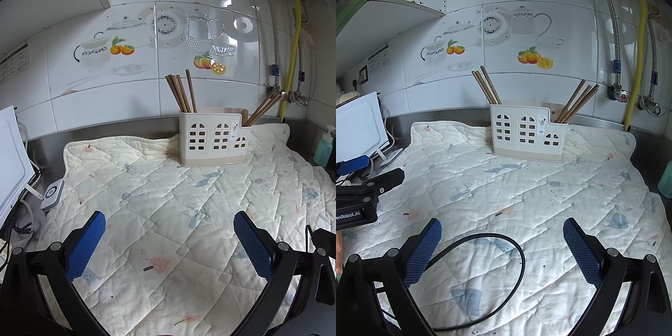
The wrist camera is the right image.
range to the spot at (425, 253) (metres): 0.078
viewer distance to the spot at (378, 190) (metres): 0.112
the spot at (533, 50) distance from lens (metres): 0.353
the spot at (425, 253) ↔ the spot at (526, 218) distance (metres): 0.201
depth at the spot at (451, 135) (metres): 0.511
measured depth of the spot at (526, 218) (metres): 0.257
